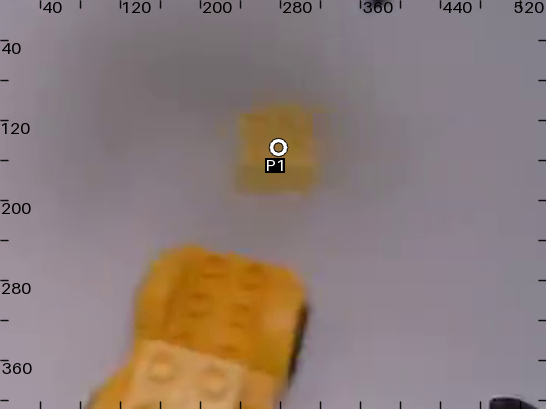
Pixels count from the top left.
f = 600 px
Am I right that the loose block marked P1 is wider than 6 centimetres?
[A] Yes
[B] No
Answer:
B
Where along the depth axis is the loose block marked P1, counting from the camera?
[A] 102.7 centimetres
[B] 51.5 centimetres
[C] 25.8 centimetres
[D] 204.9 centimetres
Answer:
C
